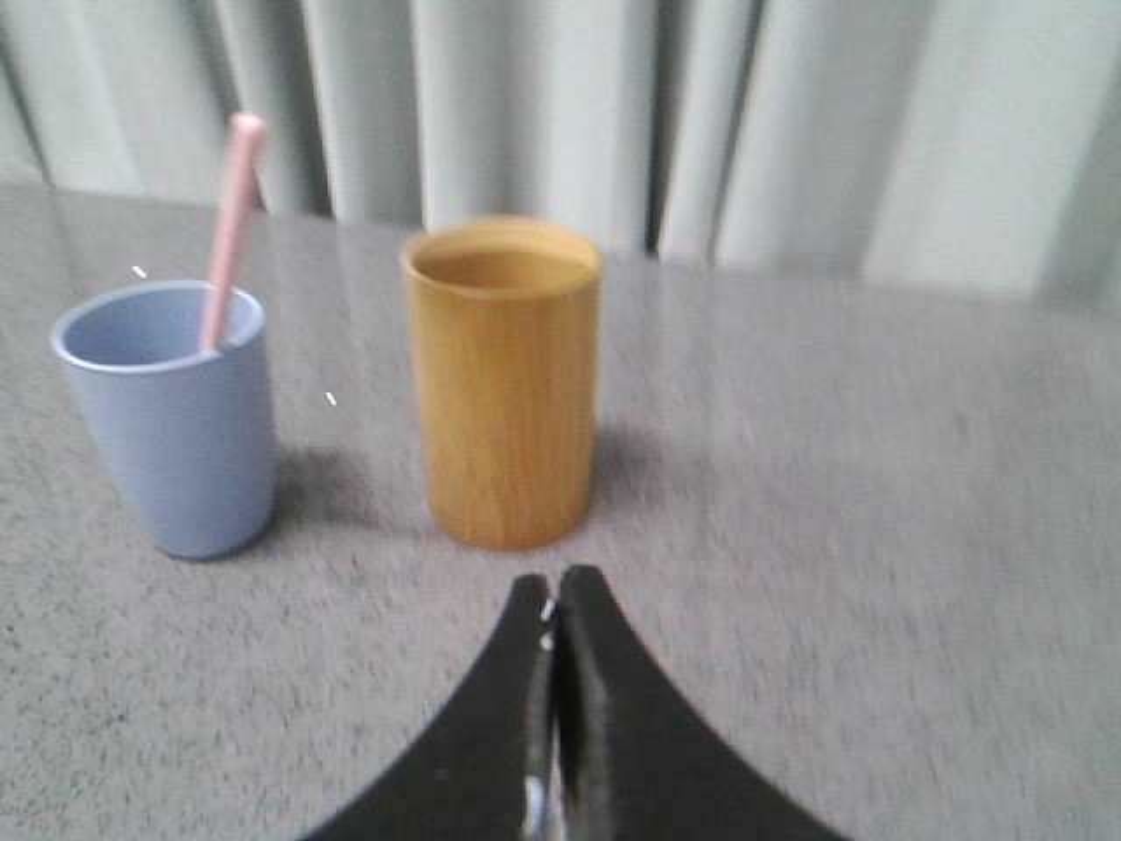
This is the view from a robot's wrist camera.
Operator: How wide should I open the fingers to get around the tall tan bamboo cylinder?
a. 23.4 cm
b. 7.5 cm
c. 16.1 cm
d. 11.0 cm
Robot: b. 7.5 cm
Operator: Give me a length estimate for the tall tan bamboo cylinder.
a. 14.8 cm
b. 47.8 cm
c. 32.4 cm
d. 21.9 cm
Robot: a. 14.8 cm
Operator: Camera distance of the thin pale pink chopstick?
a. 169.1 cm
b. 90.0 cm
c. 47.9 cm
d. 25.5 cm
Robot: d. 25.5 cm
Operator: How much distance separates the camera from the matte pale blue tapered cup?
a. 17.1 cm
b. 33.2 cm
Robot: b. 33.2 cm
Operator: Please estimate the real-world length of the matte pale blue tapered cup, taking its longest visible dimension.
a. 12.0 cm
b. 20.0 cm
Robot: a. 12.0 cm
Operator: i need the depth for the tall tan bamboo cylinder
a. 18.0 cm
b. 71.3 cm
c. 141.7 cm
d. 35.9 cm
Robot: d. 35.9 cm
